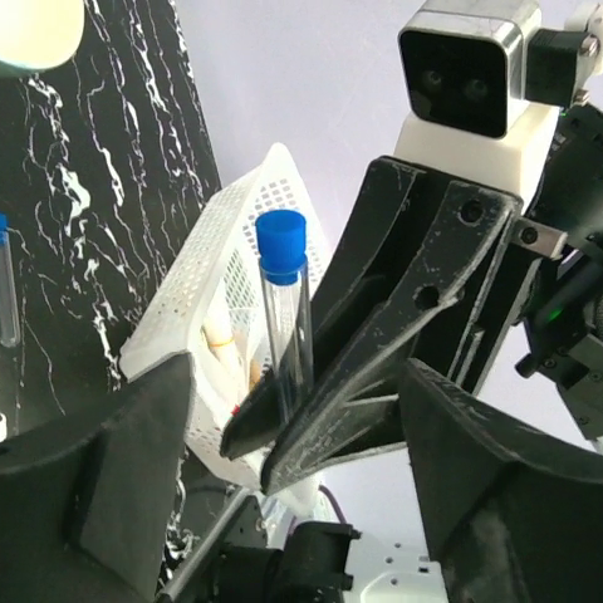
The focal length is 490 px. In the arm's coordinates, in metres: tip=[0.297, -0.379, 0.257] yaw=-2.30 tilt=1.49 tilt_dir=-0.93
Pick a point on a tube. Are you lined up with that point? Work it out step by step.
Tube: pixel (285, 320)
Spot straight below the gripper: (295, 369)
Gap right in the picture ≈ -0.019 m
Gap up in the picture ≈ 0.007 m
Picture right, in the arm's axes = (cos(yaw), sin(yaw)) = (cos(-2.30), sin(-2.30)) = (-0.666, -0.746)
Picture up, in the arm's axes = (-sin(yaw), cos(yaw)) = (0.746, -0.666)
Move = gap right · picture right + gap up · picture up = -0.019 · (-0.666, -0.746) + 0.007 · (0.746, -0.666) = (0.018, 0.010) m
Target = tip + move = (0.297, -0.379) + (0.018, 0.010) = (0.315, -0.369) m
Distance to move = √(0.018² + 0.010²) = 0.021 m
Lined up (within 0.02 m)? 0.021 ≥ 0.02, so no
